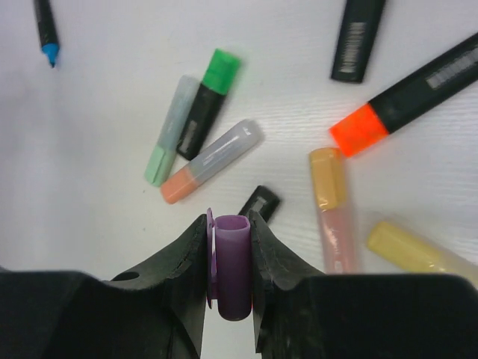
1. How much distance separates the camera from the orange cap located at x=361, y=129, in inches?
Looks like 7.9 in.
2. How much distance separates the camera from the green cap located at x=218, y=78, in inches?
Looks like 10.1 in.
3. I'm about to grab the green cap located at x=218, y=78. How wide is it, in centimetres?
About 2.4 cm, judging by the image.
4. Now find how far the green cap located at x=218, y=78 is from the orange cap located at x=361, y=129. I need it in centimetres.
approx 12.7 cm
